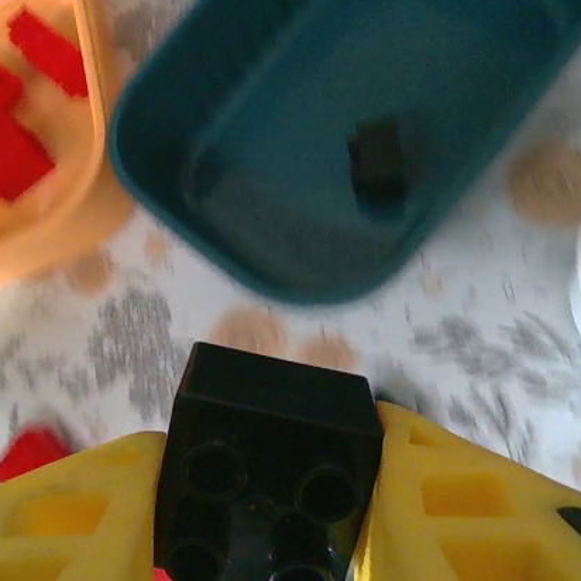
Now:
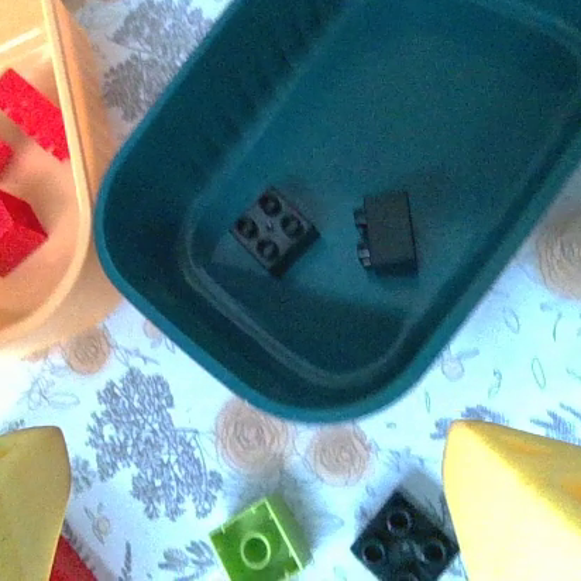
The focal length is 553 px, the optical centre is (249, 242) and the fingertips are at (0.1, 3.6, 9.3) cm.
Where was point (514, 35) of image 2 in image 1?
out of view
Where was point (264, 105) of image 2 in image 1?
[266, 49]
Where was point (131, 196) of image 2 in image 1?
[144, 116]
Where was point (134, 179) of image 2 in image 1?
[147, 102]
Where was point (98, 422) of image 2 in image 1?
[97, 333]
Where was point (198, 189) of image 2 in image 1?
[202, 122]
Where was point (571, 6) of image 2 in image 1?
out of view
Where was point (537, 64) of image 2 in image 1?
[514, 14]
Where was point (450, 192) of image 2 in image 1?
[433, 126]
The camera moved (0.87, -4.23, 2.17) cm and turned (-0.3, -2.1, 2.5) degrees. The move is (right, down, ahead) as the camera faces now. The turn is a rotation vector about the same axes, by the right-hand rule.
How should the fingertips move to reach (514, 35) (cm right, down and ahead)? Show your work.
Same point in image 1: out of view, so can't triangulate
Depth ≈ 27.6 cm
Right of the camera ≈ 13.4 cm
Down from the camera ≈ -10.4 cm
From the fingertips = (right, down, depth) - fingertips = (13.4, -10.4, 27.6) - (0.1, 3.6, 9.3) = (13.3, -14.0, 18.3) cm
Is that point where the fingertips would close? no
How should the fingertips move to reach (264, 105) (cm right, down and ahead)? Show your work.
Same point in image 1: (266, 49)
Lens distortion: small
With the camera's turn undone = (266, 49) rotated by (0.3, 2.1, -2.5) degrees = (278, 44)
Shift in y = 44 - 105 = -61 px
Pixels from centre = 44 - 242 = -198 px
Depth = (focal length * move down - pixels from centre * move ahead) / shift = (553 * (-4.23) - (-198) * 2.17) / (-61) = (-2339.19 - (-429.66)) / (-61) = -1909.53 / (-61) = 31.3 cm
Right of the camera = (x - centre x) * depth / focal length = (264 - 249) * 31.3 / 553 = 0.8 cm
Down from the camera = (y - centre y) * depth / focal length = (105 - 242) * 31.3 / 553 = -7.8 cm
From the fingertips = (right, down, depth) - fingertips = (0.8, -7.8, 31.3) - (0.1, 3.6, 9.3) = (0.7, -11.4, 22.0) cm
Is that point where the fingertips would close? no
